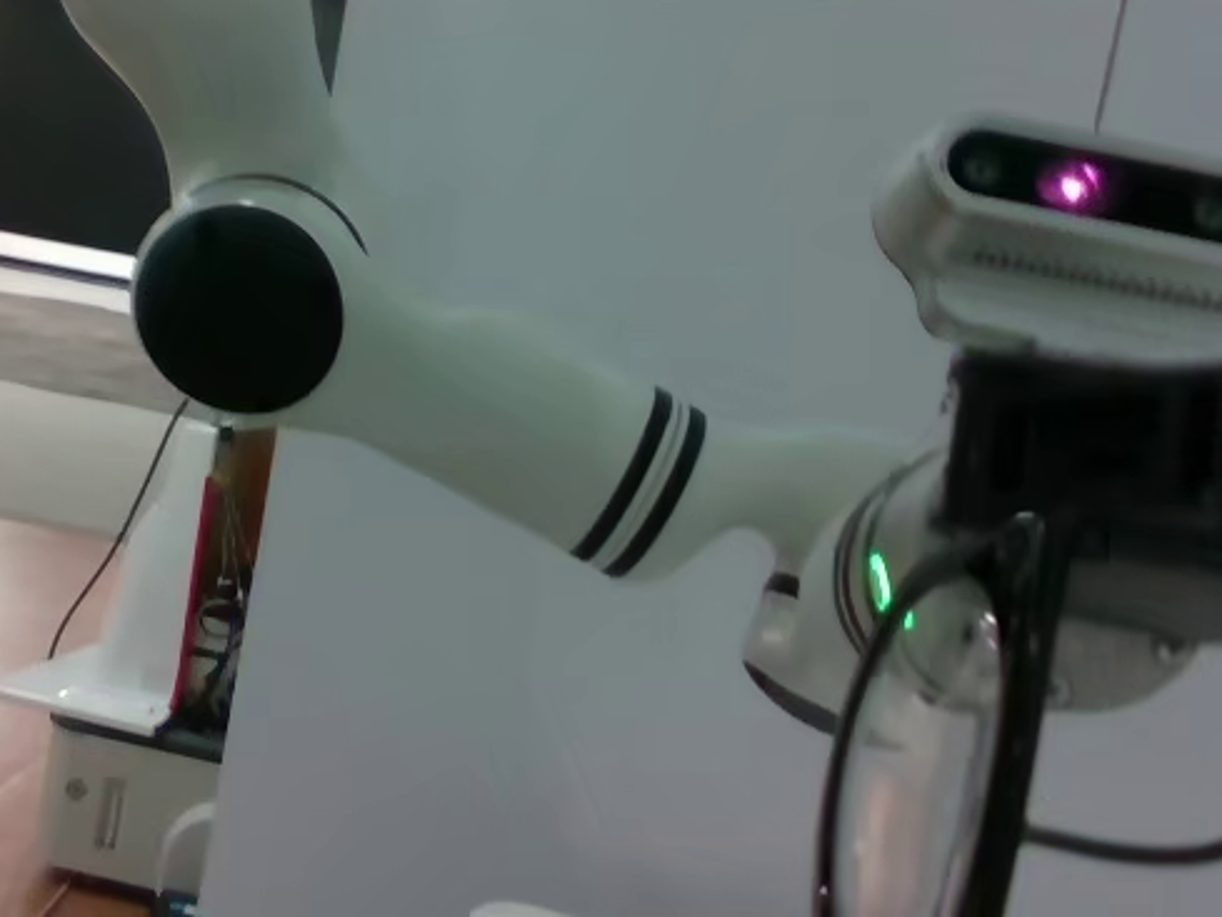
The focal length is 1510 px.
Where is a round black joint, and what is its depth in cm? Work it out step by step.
Pixel: (241, 306)
Endpoints: (133, 309), (341, 309)
Size in pixels = 341 - 133 = 208 px
True size ~ 5.2 cm
Depth = focal length * true size / size in pixels = 1510 * 5.2 / 208 = 37.8 cm
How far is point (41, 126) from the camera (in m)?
3.441
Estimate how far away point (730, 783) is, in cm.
70.1
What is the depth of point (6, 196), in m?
3.470
